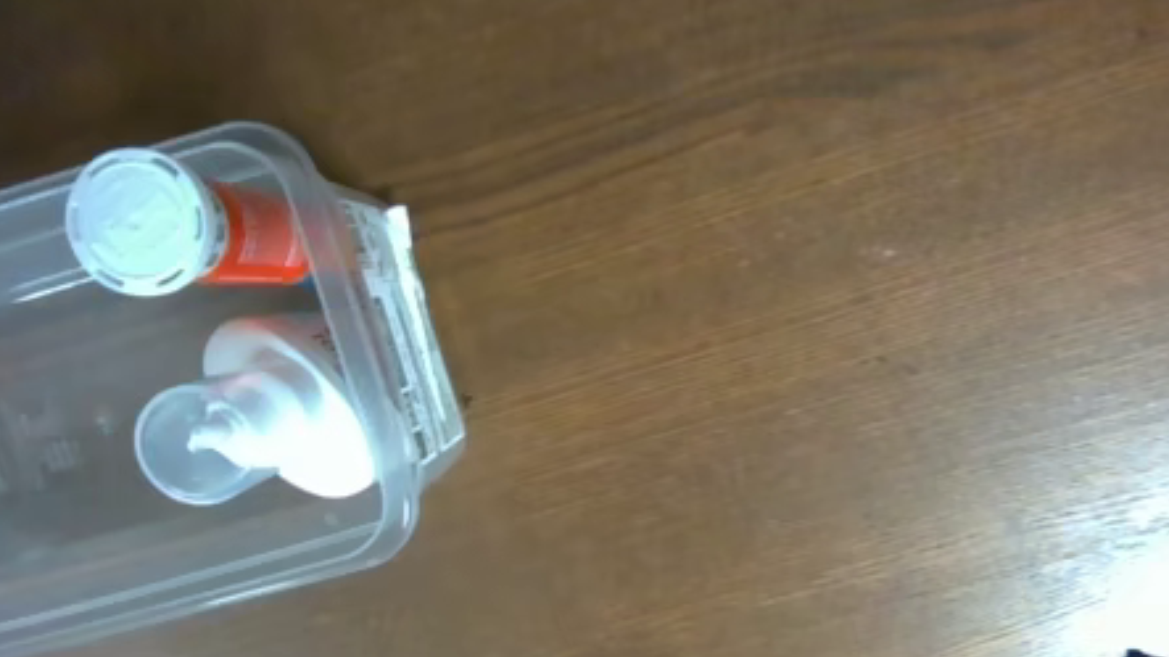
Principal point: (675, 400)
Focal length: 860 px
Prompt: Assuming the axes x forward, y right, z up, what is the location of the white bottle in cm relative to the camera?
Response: (21.1, -10.9, -0.7)

